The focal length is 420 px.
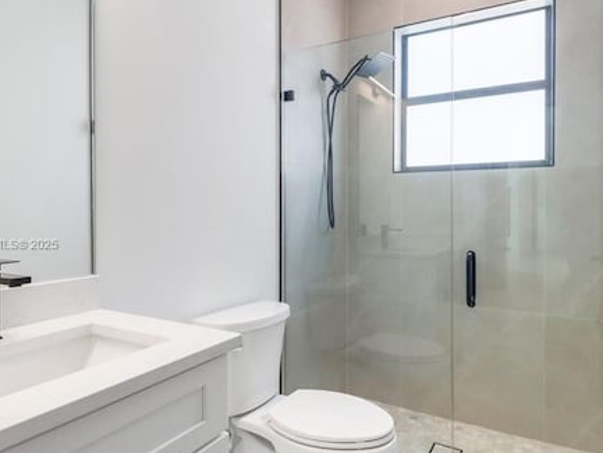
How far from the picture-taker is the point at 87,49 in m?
1.26

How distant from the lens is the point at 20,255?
1.08 metres

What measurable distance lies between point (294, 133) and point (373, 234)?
2.39 feet

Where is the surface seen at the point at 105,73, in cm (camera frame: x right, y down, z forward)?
(-58, -45, 131)

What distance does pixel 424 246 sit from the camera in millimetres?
2295

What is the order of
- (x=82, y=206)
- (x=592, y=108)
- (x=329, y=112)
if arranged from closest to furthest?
(x=82, y=206) < (x=592, y=108) < (x=329, y=112)

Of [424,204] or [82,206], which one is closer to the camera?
[82,206]

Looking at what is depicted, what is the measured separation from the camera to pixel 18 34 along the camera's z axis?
1103mm

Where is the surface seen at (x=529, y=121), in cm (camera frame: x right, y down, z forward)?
(117, -53, 213)

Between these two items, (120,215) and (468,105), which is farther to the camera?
(468,105)

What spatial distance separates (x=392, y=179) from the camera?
2389mm

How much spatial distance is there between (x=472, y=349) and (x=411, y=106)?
1.39 m

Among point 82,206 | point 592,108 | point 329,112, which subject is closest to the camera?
point 82,206

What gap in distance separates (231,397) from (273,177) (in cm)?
105

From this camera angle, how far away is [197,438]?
0.83 m

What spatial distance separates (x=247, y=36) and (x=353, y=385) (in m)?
1.93

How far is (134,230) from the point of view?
54.1 inches

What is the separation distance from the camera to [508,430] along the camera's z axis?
6.95 feet

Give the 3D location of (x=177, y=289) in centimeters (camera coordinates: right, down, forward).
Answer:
(-44, 23, 153)

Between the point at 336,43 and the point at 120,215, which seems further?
the point at 336,43

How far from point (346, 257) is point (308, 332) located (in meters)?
0.49

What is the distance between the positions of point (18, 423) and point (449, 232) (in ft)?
6.76

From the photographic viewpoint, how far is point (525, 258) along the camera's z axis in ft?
6.92
